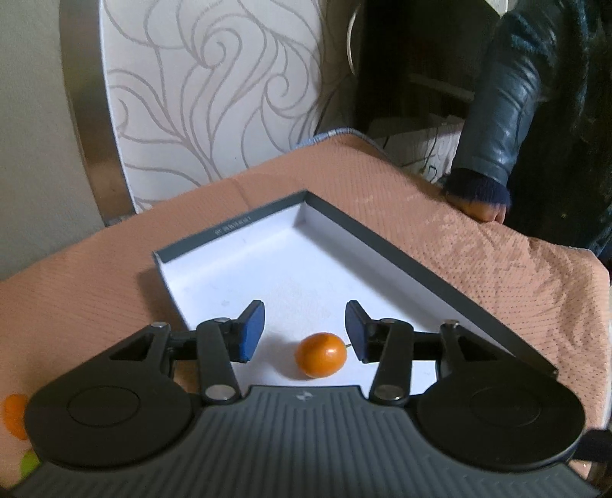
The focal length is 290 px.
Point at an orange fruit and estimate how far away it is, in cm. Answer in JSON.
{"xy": [321, 353], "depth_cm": 17.2}
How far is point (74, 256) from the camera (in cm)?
26.8
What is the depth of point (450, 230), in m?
0.333
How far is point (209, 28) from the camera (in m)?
0.354
